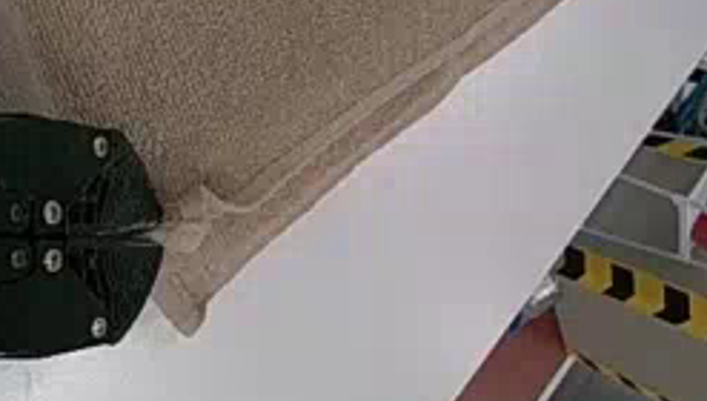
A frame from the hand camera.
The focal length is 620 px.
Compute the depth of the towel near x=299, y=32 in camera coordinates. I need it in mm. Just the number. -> 259
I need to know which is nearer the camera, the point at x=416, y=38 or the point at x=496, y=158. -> point at x=416, y=38
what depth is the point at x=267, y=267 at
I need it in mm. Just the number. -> 287
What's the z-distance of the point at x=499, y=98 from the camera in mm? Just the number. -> 374
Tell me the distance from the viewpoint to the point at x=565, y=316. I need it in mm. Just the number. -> 2588
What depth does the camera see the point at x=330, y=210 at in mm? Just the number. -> 305
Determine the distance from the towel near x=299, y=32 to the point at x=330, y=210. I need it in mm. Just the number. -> 87
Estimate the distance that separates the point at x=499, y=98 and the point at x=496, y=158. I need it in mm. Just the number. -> 39
